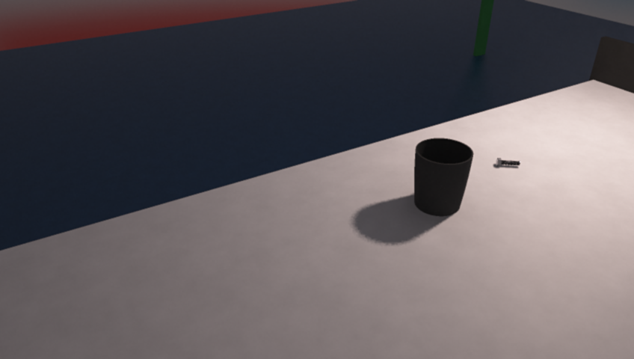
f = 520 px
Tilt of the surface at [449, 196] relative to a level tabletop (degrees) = 85
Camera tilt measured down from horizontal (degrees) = 31
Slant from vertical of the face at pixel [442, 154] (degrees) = 3
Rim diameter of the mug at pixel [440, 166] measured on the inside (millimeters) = 90
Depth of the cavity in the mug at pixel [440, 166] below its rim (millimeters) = 101
